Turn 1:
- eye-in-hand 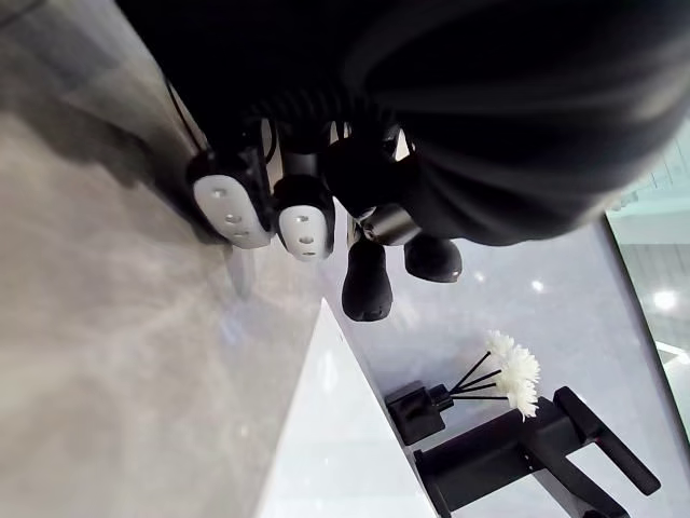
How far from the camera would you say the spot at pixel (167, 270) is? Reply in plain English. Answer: The range from the camera to the spot at pixel (167, 270) is 2.9 inches.
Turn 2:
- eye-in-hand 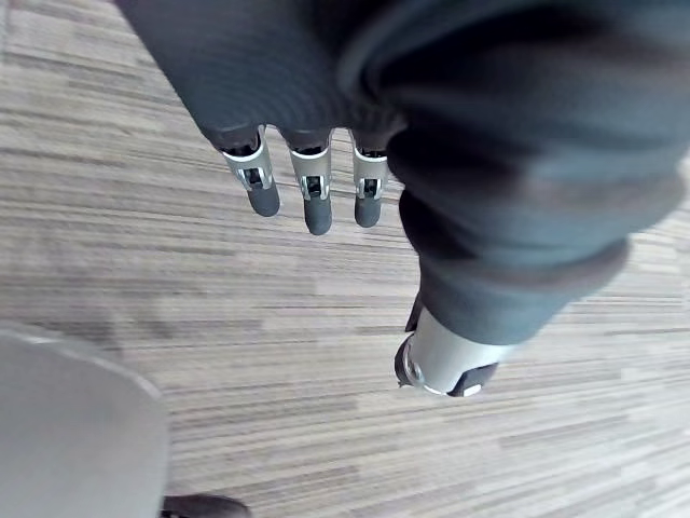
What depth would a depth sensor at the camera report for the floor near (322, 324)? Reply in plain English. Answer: The distance between the lens and the floor near (322, 324) is 21.9 inches.
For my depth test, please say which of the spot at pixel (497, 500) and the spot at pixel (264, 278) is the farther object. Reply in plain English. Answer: Comparing how far the spot at pixel (497, 500) and the spot at pixel (264, 278) are from the camera, the farther is the spot at pixel (497, 500).
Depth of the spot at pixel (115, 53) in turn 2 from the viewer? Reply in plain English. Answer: The distance between the lens and the spot at pixel (115, 53) in turn 2 is 20.4 inches.
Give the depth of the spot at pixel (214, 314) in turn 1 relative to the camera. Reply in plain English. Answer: The spot at pixel (214, 314) in turn 1 appears at a camera distance of 3.5 inches.
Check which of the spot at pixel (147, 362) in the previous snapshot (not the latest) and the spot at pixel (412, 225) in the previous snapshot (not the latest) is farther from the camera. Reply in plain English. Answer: Of the spot at pixel (147, 362) in the previous snapshot (not the latest) and the spot at pixel (412, 225) in the previous snapshot (not the latest), the more remote from the camera is the spot at pixel (412, 225) in the previous snapshot (not the latest).
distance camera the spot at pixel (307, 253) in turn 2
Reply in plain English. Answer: The spot at pixel (307, 253) in turn 2 is at a depth of 22.4 inches.
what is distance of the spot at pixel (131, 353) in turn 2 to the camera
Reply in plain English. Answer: Seen from the camera, the spot at pixel (131, 353) in turn 2 lies at a depth of 17.8 inches.
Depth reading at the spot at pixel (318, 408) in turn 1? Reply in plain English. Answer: Measured from the camera, the spot at pixel (318, 408) in turn 1 is 7.0 inches away.
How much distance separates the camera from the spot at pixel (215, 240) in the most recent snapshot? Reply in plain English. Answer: The depth at the spot at pixel (215, 240) in the most recent snapshot is 20.5 inches.
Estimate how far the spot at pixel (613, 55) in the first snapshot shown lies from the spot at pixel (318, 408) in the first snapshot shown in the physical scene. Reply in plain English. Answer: Measured in 3D, the distance from the spot at pixel (318, 408) in the first snapshot shown to the spot at pixel (613, 55) in the first snapshot shown is 7.1 inches.
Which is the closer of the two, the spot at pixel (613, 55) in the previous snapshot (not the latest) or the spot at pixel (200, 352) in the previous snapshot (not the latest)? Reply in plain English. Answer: Of the two, the spot at pixel (613, 55) in the previous snapshot (not the latest) and the spot at pixel (200, 352) in the previous snapshot (not the latest), the one nearest the camera is the spot at pixel (613, 55) in the previous snapshot (not the latest).
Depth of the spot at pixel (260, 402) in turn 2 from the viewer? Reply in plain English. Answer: The estimated depth of the spot at pixel (260, 402) in turn 2 from the camera is 19.6 inches.
